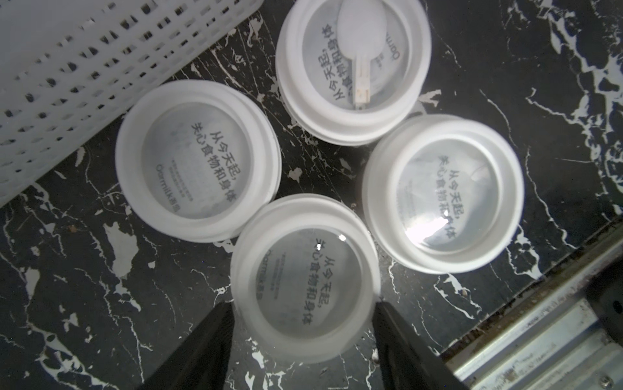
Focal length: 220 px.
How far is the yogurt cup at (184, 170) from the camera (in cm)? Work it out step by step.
Actual size: about 7.4 cm
Endpoints: (140, 217), (252, 102)
Apparent size = sqrt((252 - 140)^2 + (217 - 102)^2) = 161 px
Distance = focal length * actual size / apparent size = 220 * 7.4 / 161 = 10.1 cm
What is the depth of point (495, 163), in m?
0.10
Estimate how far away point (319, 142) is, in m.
0.17
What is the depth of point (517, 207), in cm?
9.5
